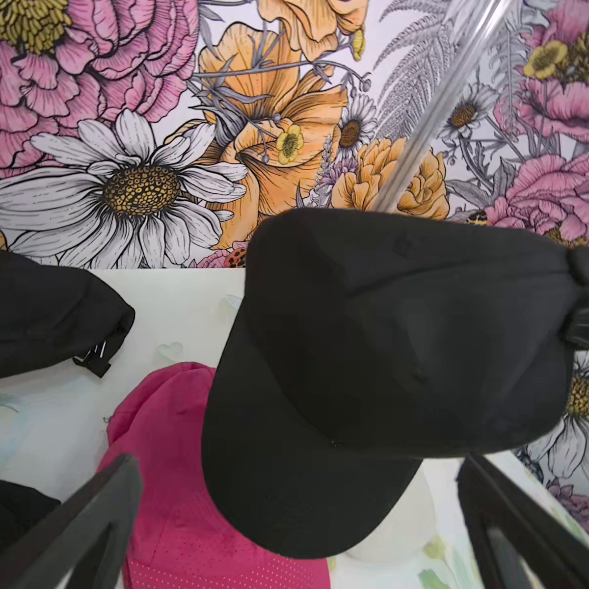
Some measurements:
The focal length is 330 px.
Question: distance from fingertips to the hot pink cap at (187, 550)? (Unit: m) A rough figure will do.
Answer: About 0.24 metres.

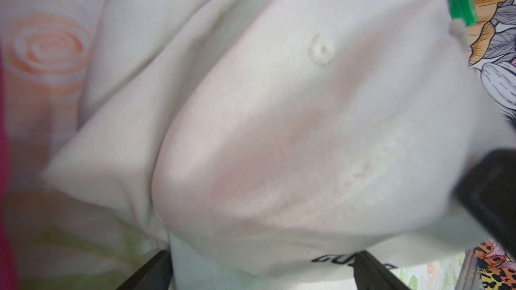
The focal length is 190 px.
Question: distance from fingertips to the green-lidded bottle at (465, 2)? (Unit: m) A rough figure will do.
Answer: About 0.29 metres.

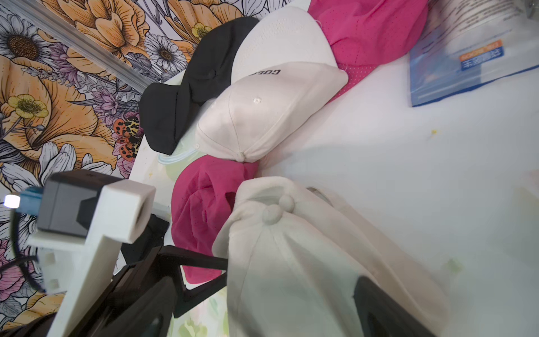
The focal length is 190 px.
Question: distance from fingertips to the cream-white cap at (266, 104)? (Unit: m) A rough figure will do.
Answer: About 0.18 metres.

